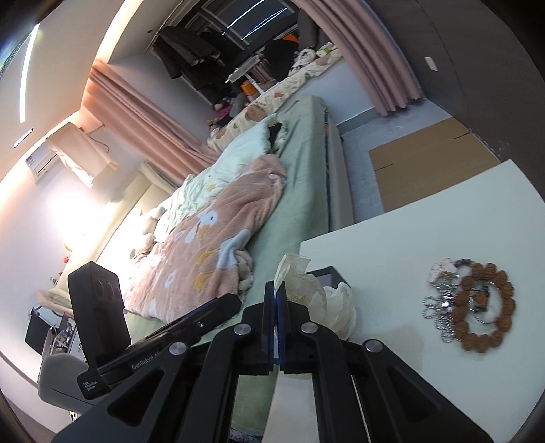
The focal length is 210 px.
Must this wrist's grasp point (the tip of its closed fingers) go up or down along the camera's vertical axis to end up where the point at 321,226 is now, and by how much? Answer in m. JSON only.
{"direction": "up", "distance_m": 0.054}

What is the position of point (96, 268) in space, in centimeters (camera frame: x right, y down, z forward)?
(-16.3, 3.3, 14.0)

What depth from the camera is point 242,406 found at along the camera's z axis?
248mm

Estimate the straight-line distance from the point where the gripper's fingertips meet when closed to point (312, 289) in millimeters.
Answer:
28

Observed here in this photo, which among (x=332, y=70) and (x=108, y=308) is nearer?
(x=108, y=308)

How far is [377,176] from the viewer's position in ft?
3.37

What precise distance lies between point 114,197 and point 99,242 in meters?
0.55

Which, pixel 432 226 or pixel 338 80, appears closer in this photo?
pixel 432 226

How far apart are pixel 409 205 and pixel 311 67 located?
5.042ft

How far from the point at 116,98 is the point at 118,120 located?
0.29 meters

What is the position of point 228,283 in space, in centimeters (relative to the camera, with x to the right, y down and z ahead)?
(-9.1, 10.3, 42.0)

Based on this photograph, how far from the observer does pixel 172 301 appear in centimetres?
47.8

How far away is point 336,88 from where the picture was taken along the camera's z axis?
1297 mm

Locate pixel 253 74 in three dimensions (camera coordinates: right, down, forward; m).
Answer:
(-0.211, -1.814, 1.881)

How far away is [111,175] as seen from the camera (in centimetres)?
182.5

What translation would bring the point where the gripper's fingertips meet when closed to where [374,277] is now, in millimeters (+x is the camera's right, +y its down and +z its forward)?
(139, 24, 130)

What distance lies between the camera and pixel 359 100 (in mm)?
1319

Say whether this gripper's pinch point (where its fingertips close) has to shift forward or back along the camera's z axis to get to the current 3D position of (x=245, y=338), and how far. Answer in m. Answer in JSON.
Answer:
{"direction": "back", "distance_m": 0.053}

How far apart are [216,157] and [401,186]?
1711mm

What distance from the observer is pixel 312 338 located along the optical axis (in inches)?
2.86

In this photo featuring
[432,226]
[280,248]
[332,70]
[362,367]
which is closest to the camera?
[362,367]

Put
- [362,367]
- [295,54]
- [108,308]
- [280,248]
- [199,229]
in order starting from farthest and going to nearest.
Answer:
[295,54], [199,229], [280,248], [108,308], [362,367]

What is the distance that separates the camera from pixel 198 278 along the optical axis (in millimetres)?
439

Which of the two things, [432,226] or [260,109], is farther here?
[260,109]

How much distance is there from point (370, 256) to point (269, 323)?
0.798 ft

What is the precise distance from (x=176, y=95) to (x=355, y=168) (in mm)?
2153

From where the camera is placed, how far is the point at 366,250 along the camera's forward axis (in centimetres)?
29.5
